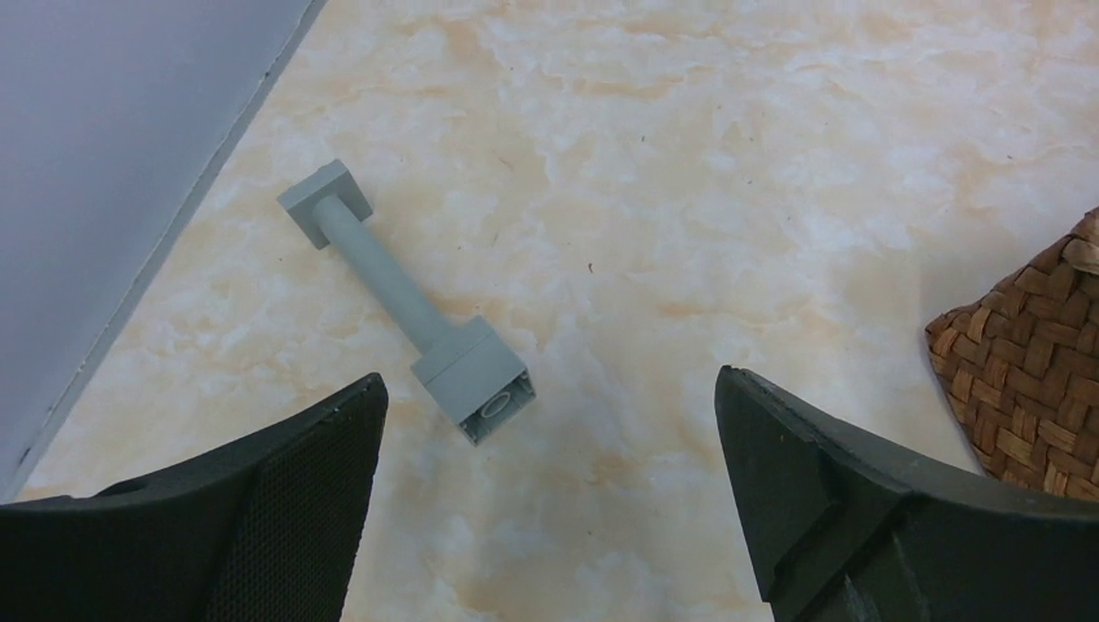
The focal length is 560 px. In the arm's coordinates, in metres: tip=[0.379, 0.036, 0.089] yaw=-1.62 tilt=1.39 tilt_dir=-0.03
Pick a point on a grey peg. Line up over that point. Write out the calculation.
Grey peg: pixel (408, 305)
Going straight down, the gripper lands at: (571, 457)
Offset right in the picture: about -0.062 m
Offset up in the picture: about 0.053 m
Picture right, in the arm's axes = (cos(yaw), sin(yaw)) = (cos(-1.62), sin(-1.62)) = (-0.049, -0.999)
Picture up, in the arm's axes = (-sin(yaw), cos(yaw)) = (0.999, -0.049)
Move = offset right * picture right + offset up * picture up = -0.062 * (-0.049, -0.999) + 0.053 * (0.999, -0.049) = (0.056, 0.059) m
New position = tip + move = (0.379, 0.036) + (0.056, 0.059) = (0.435, 0.095) m
Length of the move = sqrt(0.056^2 + 0.059^2) = 0.081 m
Lined up to begin with (within 0.02 m)? 0.081 >= 0.02, so no
